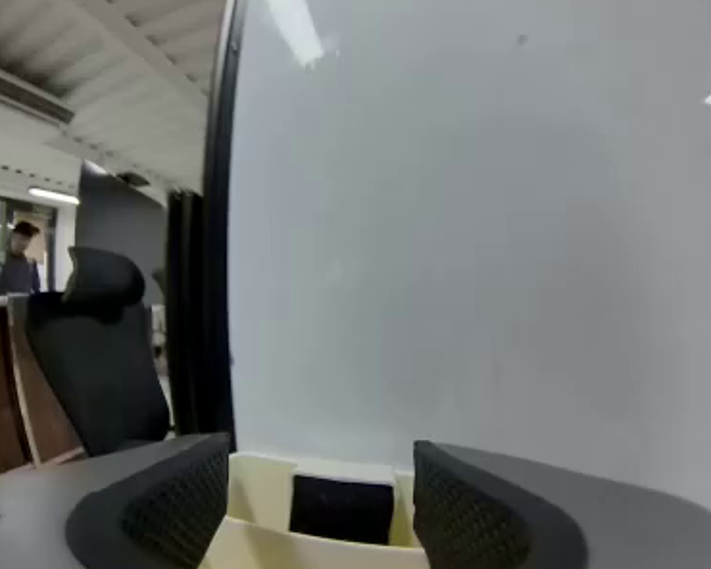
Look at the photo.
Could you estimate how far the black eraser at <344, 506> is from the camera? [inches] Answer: 4.9 in.
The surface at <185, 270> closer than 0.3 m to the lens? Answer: Yes.
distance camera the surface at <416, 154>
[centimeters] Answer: 15.2 cm.
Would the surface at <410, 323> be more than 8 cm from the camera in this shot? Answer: Yes.
